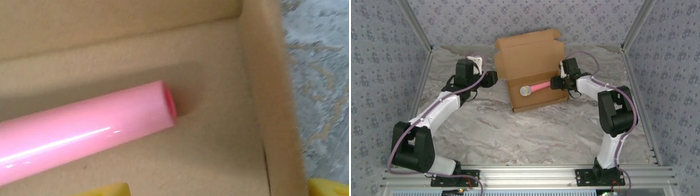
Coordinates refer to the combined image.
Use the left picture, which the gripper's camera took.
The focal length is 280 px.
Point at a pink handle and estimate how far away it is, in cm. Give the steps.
Position in the image: (70, 134)
Edges: (65, 104), (82, 156)
Apparent size = √((82 − 65)² + (156 − 104)²) = 55 px
True size ≈ 2.4 cm
Distance from the camera = focal length × true size ÷ apparent size = 280 × 2.4 ÷ 55 = 12.2 cm
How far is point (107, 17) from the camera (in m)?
0.131
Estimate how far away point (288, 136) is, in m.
0.085
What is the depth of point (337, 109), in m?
0.129
